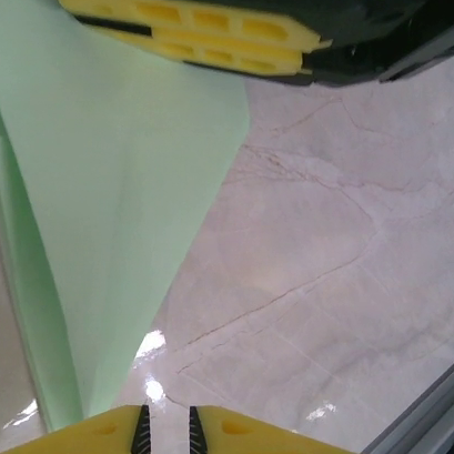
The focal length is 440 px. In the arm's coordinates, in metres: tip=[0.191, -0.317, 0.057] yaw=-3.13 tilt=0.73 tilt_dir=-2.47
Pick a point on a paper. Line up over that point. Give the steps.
Paper: at (106, 217)
Going straight down, the gripper lands at: (86, 380)
Gap right in the picture: about 0.006 m
Gap up in the picture: about 0.047 m
Picture right, in the arm's axes = (cos(yaw), sin(yaw)) = (cos(-3.13), sin(-3.13)) = (-1.000, -0.012)
Picture up, in the arm's axes = (-sin(yaw), cos(yaw)) = (0.012, -1.000)
Move = gap right * picture right + gap up * picture up = 0.006 * (-1.000, -0.012) + 0.047 * (0.012, -1.000) = (-0.005, -0.047) m
Target = tip + move = (0.191, -0.317) + (-0.005, -0.047) = (0.186, -0.364) m
Distance to move = sqrt((-0.005)^2 + (-0.047)^2) = 0.047 m
Already lined up (within 0.02 m)? 0.047 >= 0.02, so no
